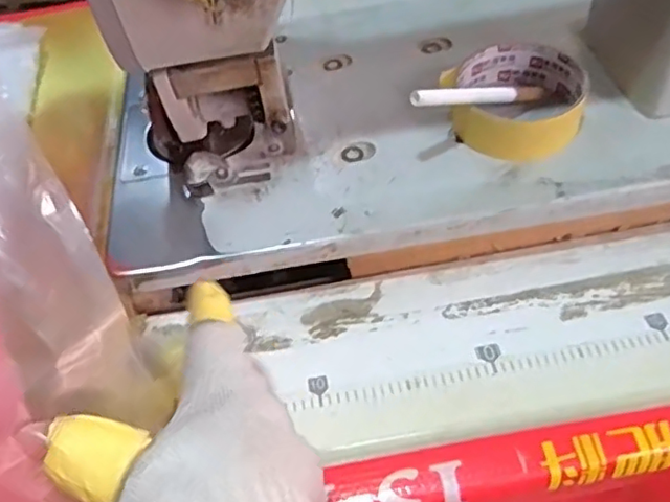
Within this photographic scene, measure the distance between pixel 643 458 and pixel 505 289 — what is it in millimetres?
120

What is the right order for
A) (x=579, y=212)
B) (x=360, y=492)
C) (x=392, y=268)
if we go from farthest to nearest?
(x=392, y=268), (x=579, y=212), (x=360, y=492)

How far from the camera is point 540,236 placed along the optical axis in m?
0.413

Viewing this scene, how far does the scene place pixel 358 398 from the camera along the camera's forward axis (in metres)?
0.352

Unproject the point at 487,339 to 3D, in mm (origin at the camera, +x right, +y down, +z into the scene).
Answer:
(90, 52, 369)

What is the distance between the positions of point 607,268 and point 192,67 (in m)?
0.278

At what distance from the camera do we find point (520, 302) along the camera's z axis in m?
0.382

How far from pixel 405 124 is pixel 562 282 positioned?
0.470 ft

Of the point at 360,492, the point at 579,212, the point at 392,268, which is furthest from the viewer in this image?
the point at 392,268

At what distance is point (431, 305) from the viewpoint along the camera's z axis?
38.7 cm

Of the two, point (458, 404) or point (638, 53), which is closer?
point (458, 404)

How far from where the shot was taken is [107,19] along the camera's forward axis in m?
0.306

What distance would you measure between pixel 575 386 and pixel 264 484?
0.668ft

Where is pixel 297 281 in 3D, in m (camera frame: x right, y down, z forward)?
(-0.024, 0.020, 0.406)

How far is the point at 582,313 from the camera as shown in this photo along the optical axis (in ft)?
1.228

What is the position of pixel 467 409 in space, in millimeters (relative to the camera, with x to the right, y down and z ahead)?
(72, 87, 342)

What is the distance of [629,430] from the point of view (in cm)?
32.4

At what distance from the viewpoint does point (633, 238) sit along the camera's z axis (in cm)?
40.5

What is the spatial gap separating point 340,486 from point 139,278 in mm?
163

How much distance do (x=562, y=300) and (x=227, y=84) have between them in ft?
0.780

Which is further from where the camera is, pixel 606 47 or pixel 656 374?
pixel 606 47

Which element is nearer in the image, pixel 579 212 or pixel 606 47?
pixel 579 212

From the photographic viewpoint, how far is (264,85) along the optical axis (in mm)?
363
